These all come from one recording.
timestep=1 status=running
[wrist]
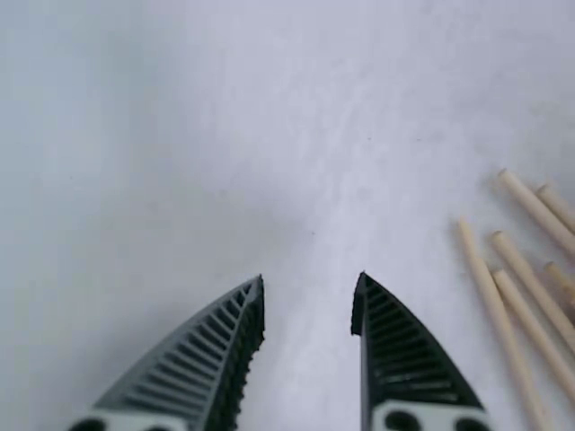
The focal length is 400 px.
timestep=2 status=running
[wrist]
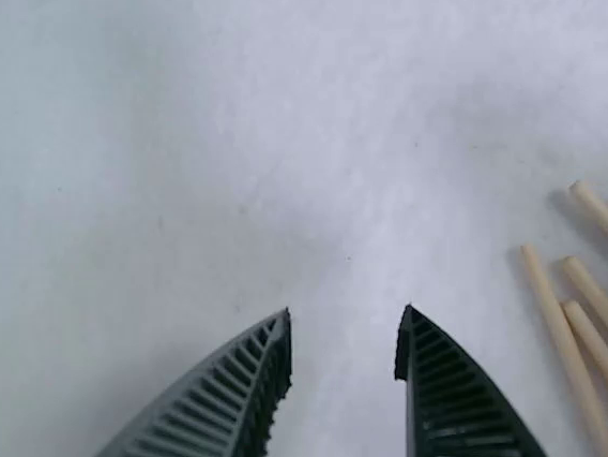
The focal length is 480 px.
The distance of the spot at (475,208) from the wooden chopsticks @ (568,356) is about 2.2 in.
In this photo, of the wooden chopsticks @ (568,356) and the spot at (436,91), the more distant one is the spot at (436,91).
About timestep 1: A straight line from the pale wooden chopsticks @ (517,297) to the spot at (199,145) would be 5.7 in long.
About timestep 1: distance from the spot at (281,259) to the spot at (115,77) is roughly 4.7 in
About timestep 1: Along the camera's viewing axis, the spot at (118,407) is 3.1 in out.
